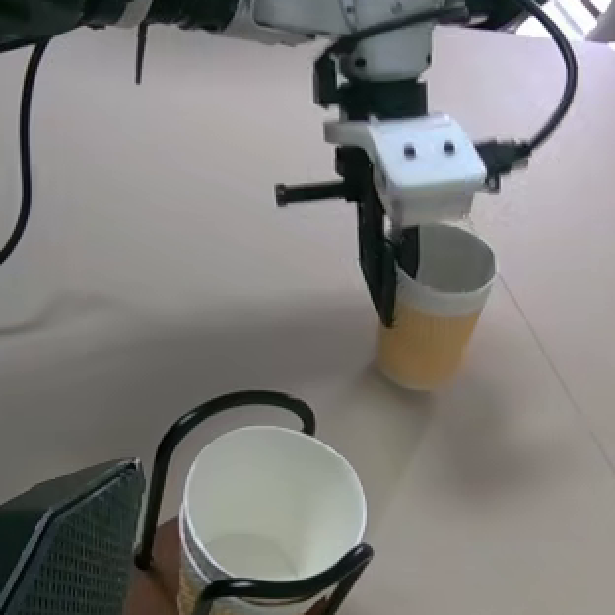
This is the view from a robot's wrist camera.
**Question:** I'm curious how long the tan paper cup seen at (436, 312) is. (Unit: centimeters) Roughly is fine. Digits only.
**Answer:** 10

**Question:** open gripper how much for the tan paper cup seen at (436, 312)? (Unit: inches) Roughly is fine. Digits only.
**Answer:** 2

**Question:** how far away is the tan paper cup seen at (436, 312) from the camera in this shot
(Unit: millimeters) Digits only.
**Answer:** 444

